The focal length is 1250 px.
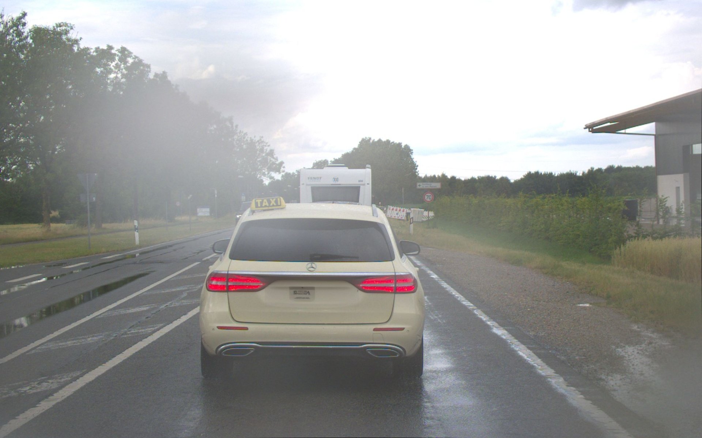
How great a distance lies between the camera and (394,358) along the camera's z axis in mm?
9276

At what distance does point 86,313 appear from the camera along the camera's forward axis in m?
17.2

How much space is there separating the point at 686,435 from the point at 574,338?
20.4 ft

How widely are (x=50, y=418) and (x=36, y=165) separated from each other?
67784 millimetres

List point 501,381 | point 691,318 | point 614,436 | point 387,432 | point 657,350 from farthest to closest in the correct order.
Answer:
point 691,318 > point 657,350 > point 501,381 > point 387,432 > point 614,436

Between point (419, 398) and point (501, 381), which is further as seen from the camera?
point (501, 381)

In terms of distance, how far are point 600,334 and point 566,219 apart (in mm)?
29378

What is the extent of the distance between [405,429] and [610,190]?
29.6 m

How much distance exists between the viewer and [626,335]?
1460 cm

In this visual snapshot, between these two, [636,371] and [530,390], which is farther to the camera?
[636,371]

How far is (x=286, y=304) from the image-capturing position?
9.32m

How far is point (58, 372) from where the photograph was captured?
36.5ft

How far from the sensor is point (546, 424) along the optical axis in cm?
847

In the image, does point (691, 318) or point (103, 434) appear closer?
point (103, 434)

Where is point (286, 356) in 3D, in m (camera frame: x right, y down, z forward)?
(-0.47, 1.05, 9.35)

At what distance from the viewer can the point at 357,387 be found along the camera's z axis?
935cm

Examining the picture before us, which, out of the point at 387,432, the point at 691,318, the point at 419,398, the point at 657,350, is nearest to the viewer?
the point at 387,432

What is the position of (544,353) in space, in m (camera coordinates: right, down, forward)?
(1.98, 1.39, 12.63)

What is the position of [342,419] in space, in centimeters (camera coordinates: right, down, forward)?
(-5, 146, 898)

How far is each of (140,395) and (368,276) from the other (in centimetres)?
201

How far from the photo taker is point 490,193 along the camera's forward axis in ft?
230

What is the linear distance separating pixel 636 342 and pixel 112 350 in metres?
5.72

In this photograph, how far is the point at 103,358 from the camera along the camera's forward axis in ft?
39.0
